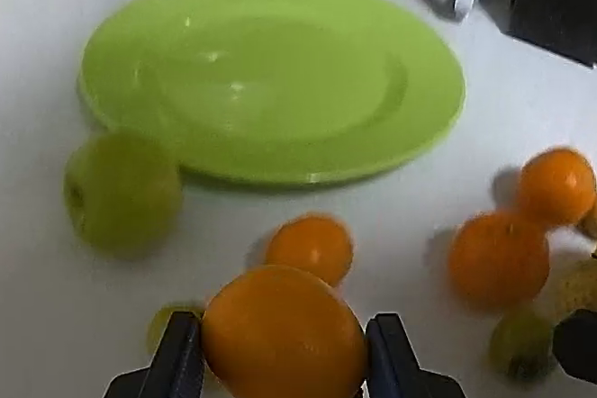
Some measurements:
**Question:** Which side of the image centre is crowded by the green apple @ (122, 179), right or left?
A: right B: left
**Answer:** B

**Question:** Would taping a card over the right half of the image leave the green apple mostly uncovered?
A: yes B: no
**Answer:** A

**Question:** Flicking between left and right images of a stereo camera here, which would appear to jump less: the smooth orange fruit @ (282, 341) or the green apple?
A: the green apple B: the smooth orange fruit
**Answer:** A

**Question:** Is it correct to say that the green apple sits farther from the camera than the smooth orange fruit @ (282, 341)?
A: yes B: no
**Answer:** A

